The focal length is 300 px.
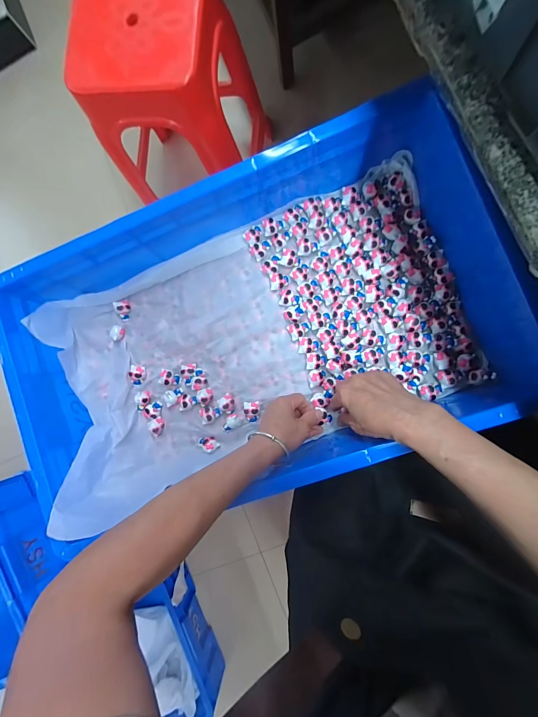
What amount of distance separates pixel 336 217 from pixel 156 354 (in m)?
0.366

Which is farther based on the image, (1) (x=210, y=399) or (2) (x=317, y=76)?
(2) (x=317, y=76)

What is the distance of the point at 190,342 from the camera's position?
49.6 cm

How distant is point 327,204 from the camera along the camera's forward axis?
17.95 inches

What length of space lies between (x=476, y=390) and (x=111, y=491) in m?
0.555

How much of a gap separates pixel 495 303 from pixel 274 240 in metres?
0.330

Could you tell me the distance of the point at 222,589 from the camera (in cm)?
98.6

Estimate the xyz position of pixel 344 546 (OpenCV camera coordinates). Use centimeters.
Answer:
(9.2, 22.8, 36.3)

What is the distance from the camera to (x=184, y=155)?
1.047 meters

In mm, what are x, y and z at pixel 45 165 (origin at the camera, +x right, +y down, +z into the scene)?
(-997, -862, 1333)

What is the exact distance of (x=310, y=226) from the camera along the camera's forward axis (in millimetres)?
466

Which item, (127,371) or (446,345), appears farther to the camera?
(127,371)

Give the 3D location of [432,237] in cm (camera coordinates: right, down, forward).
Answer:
(23.2, -17.2, 42.5)

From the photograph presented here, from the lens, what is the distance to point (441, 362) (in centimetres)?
42.5

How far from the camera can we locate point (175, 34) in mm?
568

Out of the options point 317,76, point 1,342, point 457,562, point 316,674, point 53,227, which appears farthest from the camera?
point 53,227

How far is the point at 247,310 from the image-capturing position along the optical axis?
487 millimetres

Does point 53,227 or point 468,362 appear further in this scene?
point 53,227

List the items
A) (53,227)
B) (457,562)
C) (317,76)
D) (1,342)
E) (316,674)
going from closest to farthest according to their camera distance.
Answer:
(316,674)
(457,562)
(1,342)
(317,76)
(53,227)

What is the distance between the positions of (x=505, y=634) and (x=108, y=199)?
1.949m

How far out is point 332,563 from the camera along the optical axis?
36.4cm

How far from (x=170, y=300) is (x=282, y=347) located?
20.9 centimetres

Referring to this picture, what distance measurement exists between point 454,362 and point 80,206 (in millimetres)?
1752
